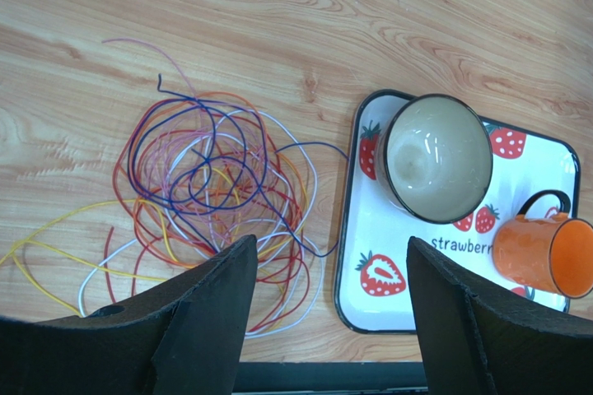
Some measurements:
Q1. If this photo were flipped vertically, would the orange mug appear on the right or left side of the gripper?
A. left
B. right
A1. B.

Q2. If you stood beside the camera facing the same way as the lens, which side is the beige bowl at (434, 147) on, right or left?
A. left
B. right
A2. B.

